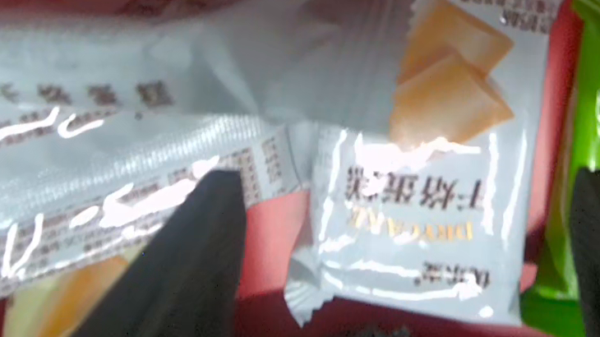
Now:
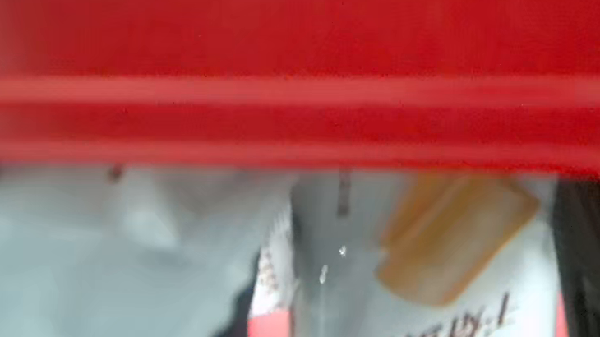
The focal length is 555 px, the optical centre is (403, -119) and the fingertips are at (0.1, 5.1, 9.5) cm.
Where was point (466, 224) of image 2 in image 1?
[447, 100]
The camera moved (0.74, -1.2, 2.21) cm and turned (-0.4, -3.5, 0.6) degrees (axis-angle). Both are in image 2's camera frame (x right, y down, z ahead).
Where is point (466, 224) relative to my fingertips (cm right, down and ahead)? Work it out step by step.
Match in image 1: (447, 100)
Lens distortion: small
With the camera's turn undone = (447, 100) rotated by (0.4, 3.5, -0.6) degrees = (483, 96)
Parallax in y = 96 - 224 = -128 px
Pixels from centre = 96 - (-119) = 215 px
Depth = (focal length * move down - pixels from centre * move ahead) / parallax = (555 * (-1.2) - 215 * 2.21) / (-128) = (-666 - 475.15) / (-128) = -1141.15 / (-128) = 8.9 cm
Right of the camera: about 1.0 cm
Down from the camera: about 5.1 cm
Offset = (right, down, depth) - fingertips = (1.0, 5.1, 8.9) - (0.1, 5.1, 9.5) = (0.9, 0.0, -0.6) cm
Between the fingers? yes
